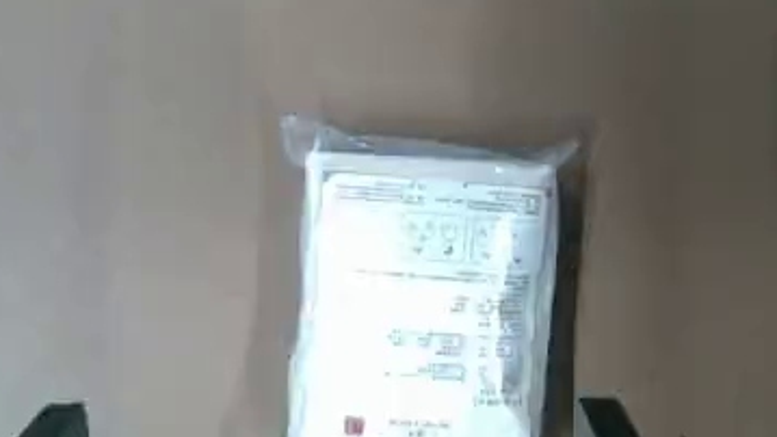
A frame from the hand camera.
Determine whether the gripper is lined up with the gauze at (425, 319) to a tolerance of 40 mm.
yes
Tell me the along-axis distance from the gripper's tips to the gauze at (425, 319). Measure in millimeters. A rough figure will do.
approximately 99 mm
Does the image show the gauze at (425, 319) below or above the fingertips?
above
